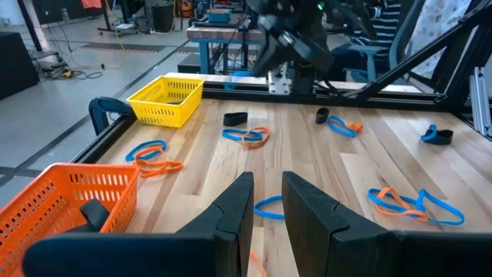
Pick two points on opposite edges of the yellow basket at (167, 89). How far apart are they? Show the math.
True size ~ 14.7 cm
Opposite edges: (128, 98), (199, 104)
Size in the image = sqrt((199 - 128)**2 + (104 - 98)**2) = 71 px
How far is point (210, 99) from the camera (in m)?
0.623
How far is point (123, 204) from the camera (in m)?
0.272
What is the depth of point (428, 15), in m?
2.886
